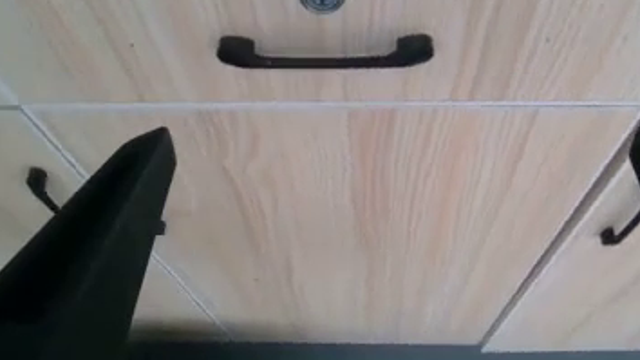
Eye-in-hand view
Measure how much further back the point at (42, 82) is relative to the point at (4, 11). 6.5 centimetres
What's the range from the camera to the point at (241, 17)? 34.6 centimetres
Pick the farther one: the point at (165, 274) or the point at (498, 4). the point at (165, 274)
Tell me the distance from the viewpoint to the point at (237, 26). 35.3 centimetres
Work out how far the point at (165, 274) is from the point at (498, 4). 59.7 centimetres
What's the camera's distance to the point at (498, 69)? 38.6 centimetres
